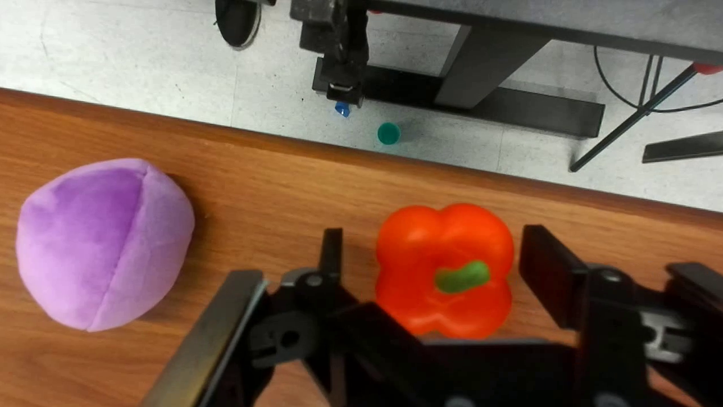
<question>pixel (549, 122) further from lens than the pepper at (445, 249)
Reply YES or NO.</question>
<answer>YES.</answer>
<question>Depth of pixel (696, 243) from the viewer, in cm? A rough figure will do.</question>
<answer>Approx. 17 centimeters.</answer>
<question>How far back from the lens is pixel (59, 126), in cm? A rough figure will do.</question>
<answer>Approx. 20 centimeters.</answer>
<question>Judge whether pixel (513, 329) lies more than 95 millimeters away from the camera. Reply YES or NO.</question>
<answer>YES.</answer>
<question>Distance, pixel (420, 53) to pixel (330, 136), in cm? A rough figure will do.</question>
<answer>Approx. 26 centimeters.</answer>
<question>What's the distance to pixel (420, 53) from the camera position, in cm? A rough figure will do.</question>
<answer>Approx. 90 centimeters.</answer>
